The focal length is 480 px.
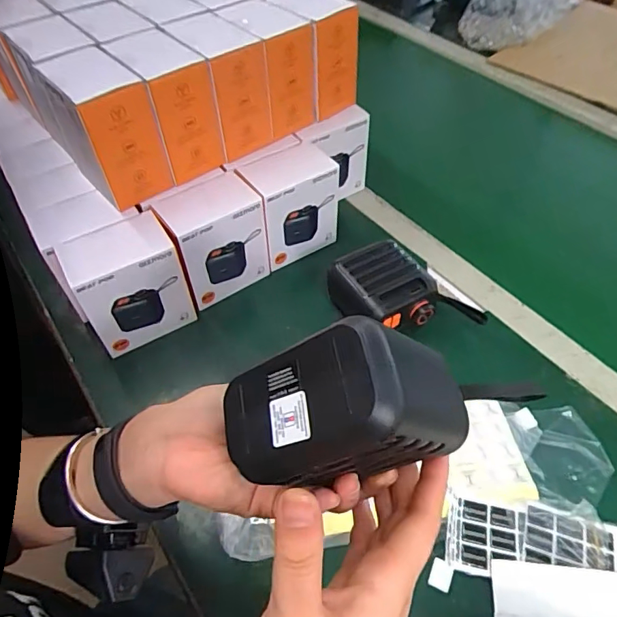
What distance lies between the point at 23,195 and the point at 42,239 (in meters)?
0.08

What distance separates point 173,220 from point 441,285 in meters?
0.31

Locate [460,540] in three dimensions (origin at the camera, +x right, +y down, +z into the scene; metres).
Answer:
(0.120, 0.183, 0.378)

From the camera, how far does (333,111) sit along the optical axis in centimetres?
61.3

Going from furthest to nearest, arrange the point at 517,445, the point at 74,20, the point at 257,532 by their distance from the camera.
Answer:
the point at 74,20
the point at 517,445
the point at 257,532

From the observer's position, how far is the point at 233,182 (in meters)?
0.51

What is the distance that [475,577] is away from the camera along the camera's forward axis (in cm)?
36.3

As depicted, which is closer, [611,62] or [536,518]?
[536,518]

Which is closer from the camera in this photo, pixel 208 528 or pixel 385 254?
pixel 208 528

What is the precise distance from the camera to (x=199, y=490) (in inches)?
9.75

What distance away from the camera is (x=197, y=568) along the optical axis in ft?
1.24

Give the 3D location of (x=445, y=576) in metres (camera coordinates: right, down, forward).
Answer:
(0.105, 0.206, 0.368)

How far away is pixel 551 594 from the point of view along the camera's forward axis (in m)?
0.35

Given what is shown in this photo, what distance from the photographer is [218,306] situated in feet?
1.82

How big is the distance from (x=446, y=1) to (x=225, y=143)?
848 mm

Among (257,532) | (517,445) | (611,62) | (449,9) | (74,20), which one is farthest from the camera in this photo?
(449,9)

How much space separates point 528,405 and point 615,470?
84 millimetres

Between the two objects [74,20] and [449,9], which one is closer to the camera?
[74,20]

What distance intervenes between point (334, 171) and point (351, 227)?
119 millimetres

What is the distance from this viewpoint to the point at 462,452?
42.1 centimetres

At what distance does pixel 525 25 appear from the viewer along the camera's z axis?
945mm

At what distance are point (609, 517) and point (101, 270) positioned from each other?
1.559 ft

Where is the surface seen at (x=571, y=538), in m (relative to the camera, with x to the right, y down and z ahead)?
(0.206, 0.180, 0.375)
